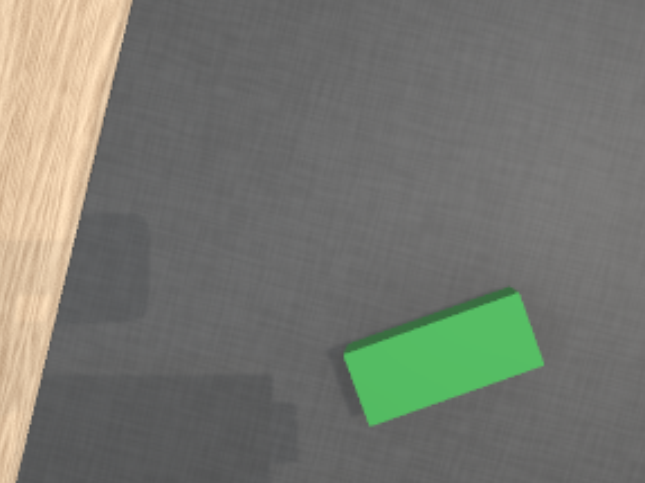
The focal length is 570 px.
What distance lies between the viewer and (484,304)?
21.6cm

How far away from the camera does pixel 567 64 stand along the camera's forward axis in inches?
8.90

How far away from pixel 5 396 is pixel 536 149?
93.7 centimetres

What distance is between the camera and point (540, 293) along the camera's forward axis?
23.1cm

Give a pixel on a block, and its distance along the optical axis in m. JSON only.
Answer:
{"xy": [443, 356], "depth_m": 0.218}

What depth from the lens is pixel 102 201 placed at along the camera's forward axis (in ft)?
0.842

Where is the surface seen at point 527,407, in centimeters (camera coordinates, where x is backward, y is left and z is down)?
(-23.4, -8.8, 7.2)

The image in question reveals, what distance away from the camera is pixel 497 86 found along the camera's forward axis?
0.231 m

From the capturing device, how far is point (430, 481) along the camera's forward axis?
0.790ft

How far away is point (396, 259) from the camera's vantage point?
9.42 inches

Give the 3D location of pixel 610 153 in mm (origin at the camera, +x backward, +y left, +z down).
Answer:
(-225, -120, -37)

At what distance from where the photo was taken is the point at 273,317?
9.76 inches
